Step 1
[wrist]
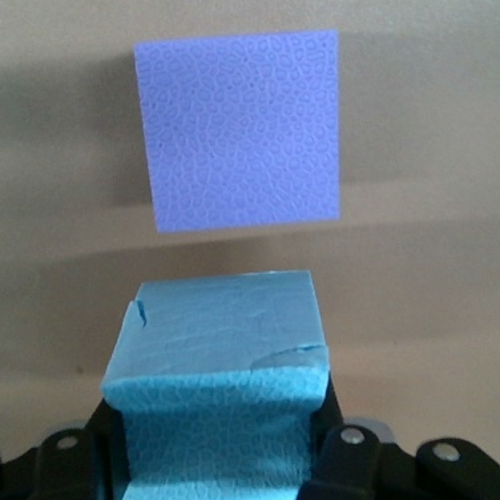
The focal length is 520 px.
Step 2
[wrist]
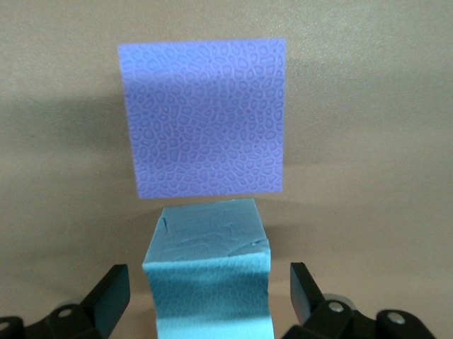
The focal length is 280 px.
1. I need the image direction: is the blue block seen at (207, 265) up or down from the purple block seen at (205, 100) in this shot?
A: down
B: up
A
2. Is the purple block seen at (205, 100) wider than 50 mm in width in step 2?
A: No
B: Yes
B
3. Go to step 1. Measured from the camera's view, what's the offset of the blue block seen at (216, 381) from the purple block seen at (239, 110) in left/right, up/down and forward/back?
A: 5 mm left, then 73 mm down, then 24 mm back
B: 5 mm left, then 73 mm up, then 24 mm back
A
